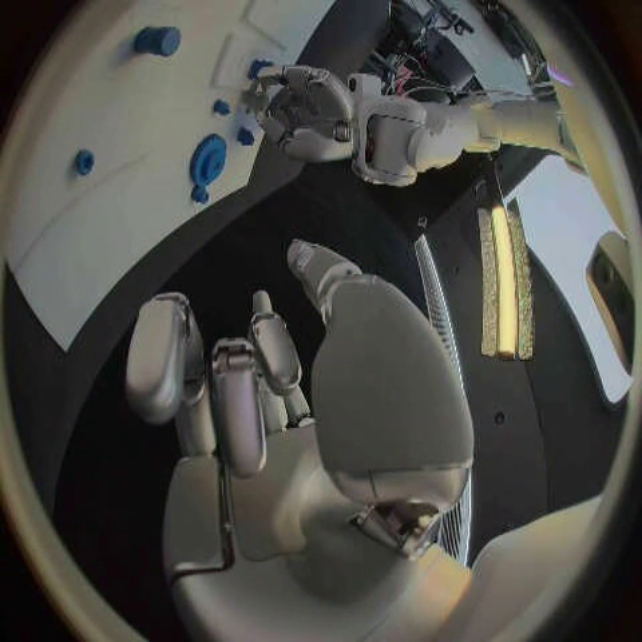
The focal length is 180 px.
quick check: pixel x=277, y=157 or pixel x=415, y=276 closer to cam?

Pixel x=277, y=157

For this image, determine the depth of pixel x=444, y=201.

2.02 m

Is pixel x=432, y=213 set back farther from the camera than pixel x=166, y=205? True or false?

True

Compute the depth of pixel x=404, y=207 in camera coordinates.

2.33 m

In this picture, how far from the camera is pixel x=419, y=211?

2.28 m

